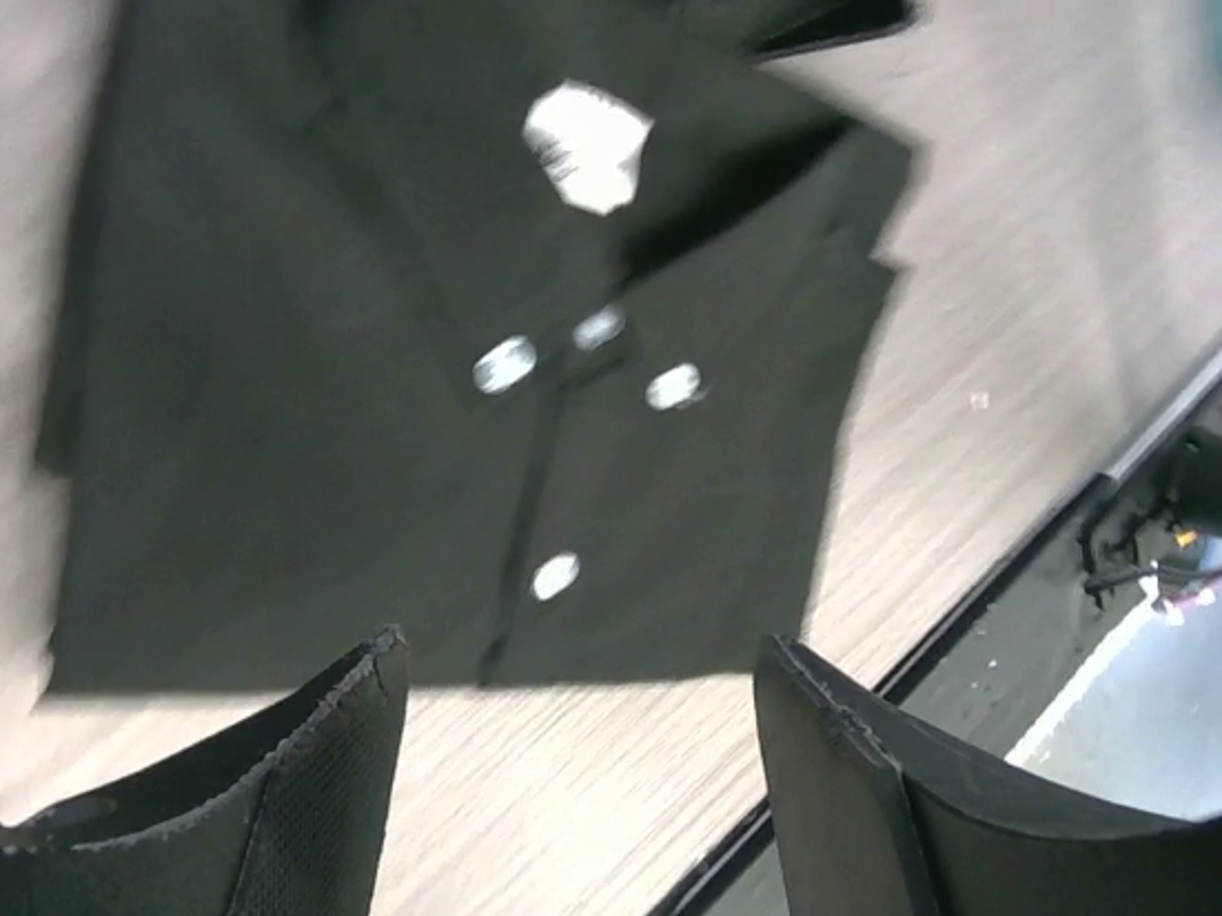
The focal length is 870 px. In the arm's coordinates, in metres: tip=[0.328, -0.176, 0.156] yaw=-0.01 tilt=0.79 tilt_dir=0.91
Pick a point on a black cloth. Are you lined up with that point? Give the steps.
Black cloth: pixel (322, 216)
Going straight down, the gripper lands at: (366, 502)
Offset right in the picture ~ -0.007 m
Offset up in the picture ~ 0.077 m
Picture right, in the arm's axes = (cos(yaw), sin(yaw)) = (cos(-0.01), sin(-0.01)) = (1.000, -0.010)
Picture up, in the arm's axes = (-sin(yaw), cos(yaw)) = (0.010, 1.000)
Move = offset right * picture right + offset up * picture up = -0.007 * (1.000, -0.010) + 0.077 * (0.010, 1.000) = (-0.006, 0.077) m
Goal = tip + move = (0.328, -0.176) + (-0.006, 0.077) = (0.322, -0.099) m
Length of the move = sqrt((-0.006)**2 + 0.077**2) = 0.077 m
Lined up (within 0.02 m)? 0.077 >= 0.02, so no
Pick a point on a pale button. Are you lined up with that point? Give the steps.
Pale button: pixel (508, 360)
Going straight down, the gripper lands at: (366, 502)
Offset right in the picture ~ 0.042 m
Offset up in the picture ~ 0.038 m
Picture right, in the arm's axes = (cos(yaw), sin(yaw)) = (cos(-0.01), sin(-0.01)) = (1.000, -0.010)
Picture up, in the arm's axes = (-sin(yaw), cos(yaw)) = (0.010, 1.000)
Move = offset right * picture right + offset up * picture up = 0.042 * (1.000, -0.010) + 0.038 * (0.010, 1.000) = (0.042, 0.038) m
Goal = tip + move = (0.328, -0.176) + (0.042, 0.038) = (0.370, -0.138) m
Length of the move = sqrt(0.042**2 + 0.038**2) = 0.057 m
Lined up (within 0.02 m)? 0.057 >= 0.02, so no
